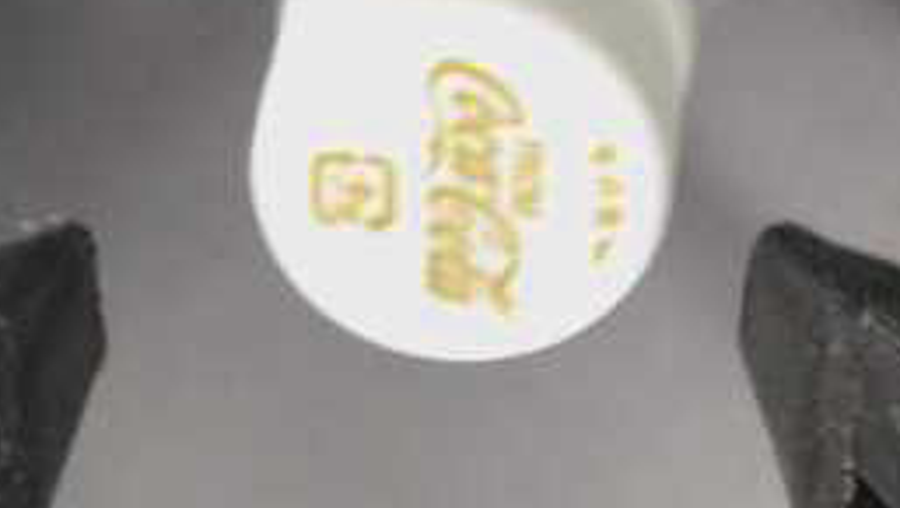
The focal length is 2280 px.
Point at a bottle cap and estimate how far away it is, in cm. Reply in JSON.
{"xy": [464, 159], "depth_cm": 15.9}
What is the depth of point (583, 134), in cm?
15.7
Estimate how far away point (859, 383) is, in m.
0.130
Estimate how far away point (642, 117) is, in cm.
15.6
